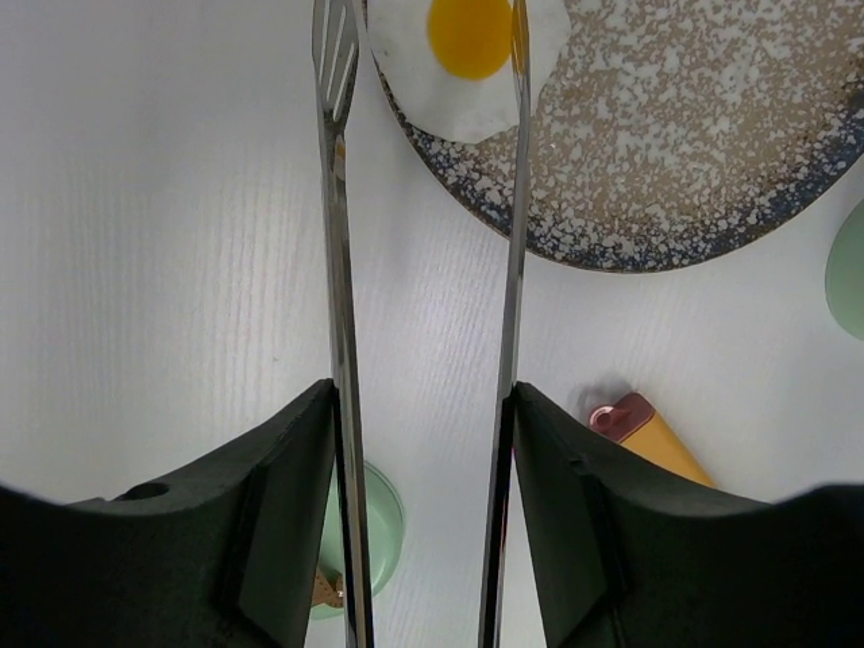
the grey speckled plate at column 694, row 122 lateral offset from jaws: right 5 in
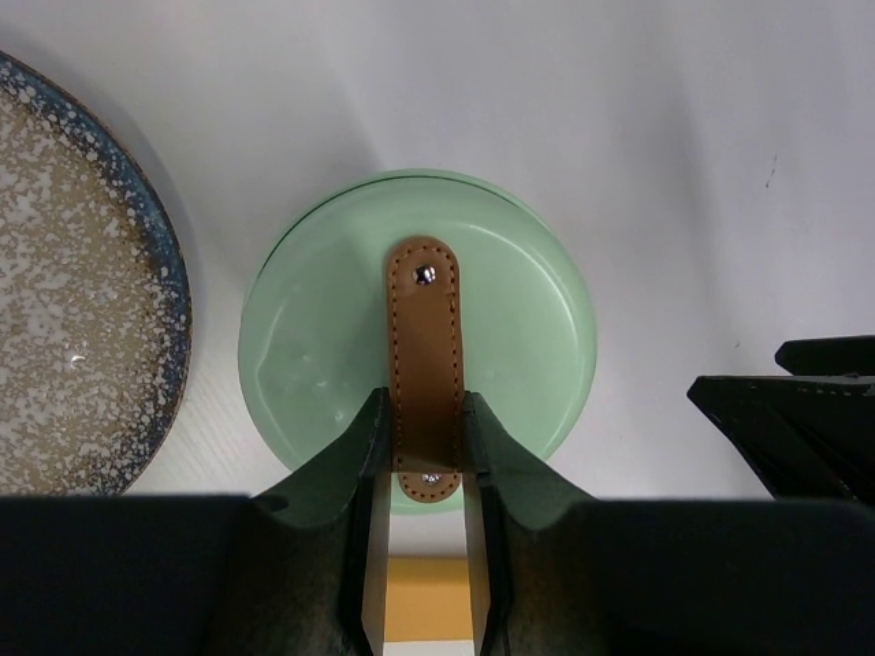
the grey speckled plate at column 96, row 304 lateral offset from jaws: left 7 in
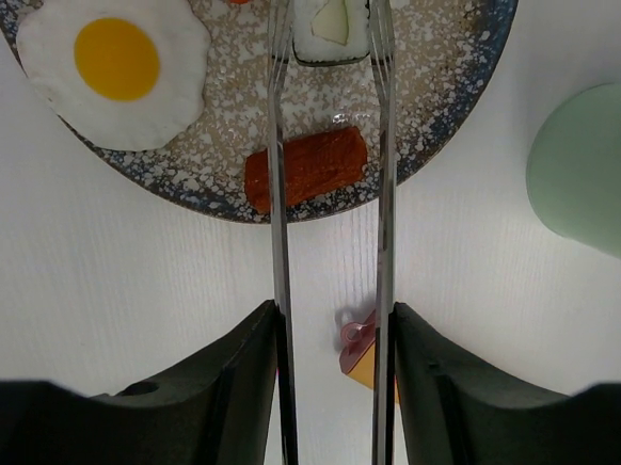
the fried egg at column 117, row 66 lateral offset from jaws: left 5 in
